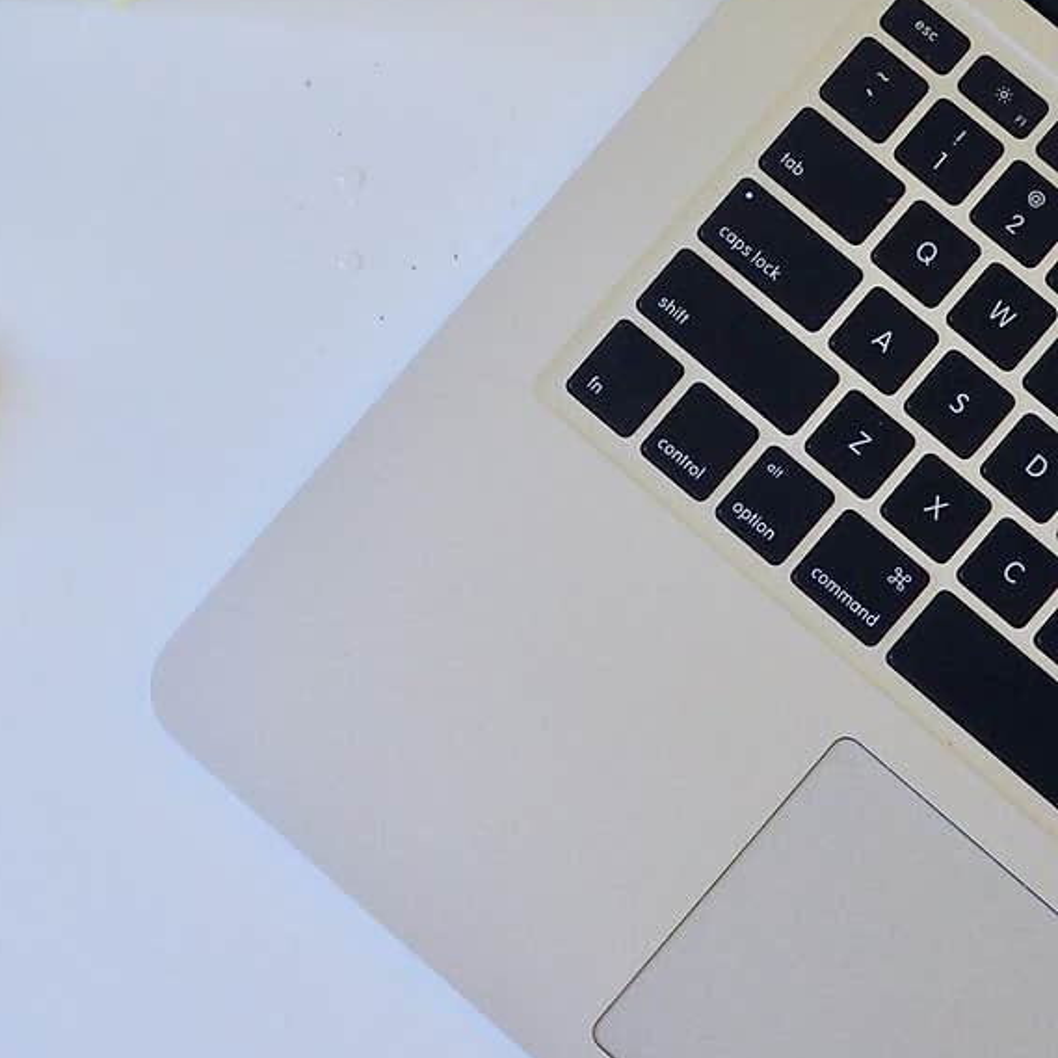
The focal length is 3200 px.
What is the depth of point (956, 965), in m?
0.592
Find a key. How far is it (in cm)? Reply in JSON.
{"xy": [737, 343], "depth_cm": 60.0}
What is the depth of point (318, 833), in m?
0.600
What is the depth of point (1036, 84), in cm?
61.1
